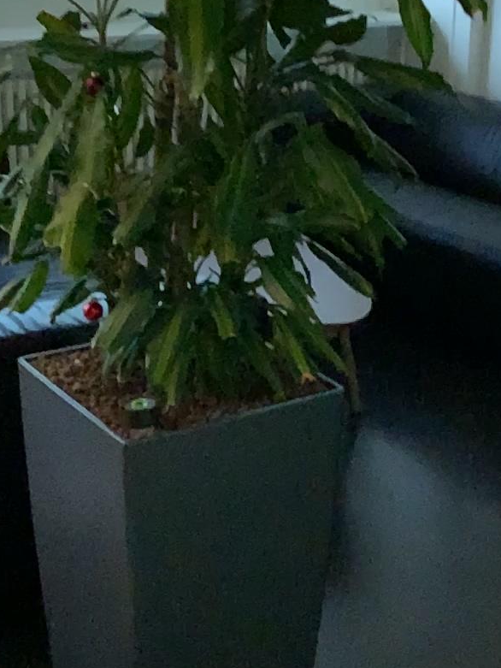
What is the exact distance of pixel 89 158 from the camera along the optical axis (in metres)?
1.97

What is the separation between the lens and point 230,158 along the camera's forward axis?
194 cm

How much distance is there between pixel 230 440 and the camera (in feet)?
6.71

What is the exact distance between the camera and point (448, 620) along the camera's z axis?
112 inches

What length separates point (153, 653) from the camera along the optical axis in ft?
6.99

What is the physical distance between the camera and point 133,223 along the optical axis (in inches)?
81.1

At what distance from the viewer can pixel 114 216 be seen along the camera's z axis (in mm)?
2051

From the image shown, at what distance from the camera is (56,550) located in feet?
7.54
